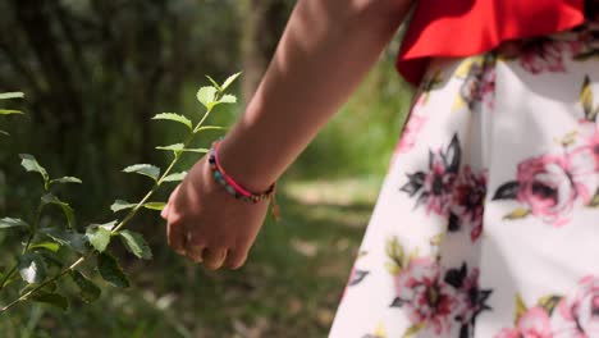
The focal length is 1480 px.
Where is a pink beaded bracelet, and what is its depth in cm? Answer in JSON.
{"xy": [233, 183], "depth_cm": 105.7}
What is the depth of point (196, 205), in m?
1.07
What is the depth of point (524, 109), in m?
0.99
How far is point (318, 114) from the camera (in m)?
1.02
